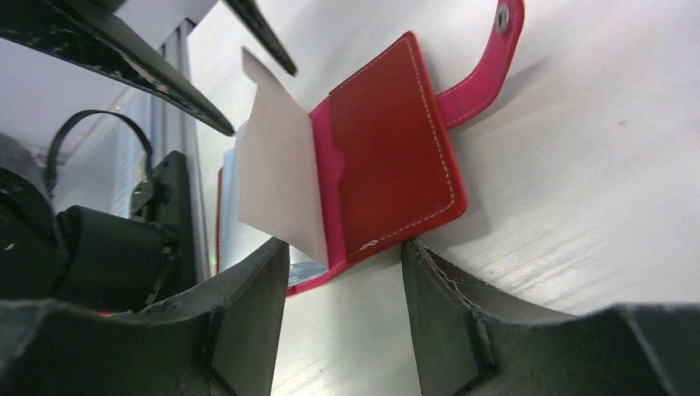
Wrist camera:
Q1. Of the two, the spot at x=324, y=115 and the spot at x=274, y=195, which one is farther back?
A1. the spot at x=324, y=115

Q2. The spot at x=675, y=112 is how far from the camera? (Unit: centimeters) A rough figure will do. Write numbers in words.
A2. eleven centimetres

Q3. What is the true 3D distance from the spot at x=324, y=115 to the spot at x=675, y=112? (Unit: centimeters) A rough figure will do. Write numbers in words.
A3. fourteen centimetres

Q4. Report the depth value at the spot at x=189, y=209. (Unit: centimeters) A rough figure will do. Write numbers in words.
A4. twenty-six centimetres

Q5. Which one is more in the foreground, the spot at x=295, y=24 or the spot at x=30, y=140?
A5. the spot at x=295, y=24

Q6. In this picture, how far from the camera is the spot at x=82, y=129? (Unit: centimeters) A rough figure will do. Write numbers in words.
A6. forty-nine centimetres

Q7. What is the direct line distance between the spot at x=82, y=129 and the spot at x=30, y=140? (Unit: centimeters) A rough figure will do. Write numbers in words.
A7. six centimetres

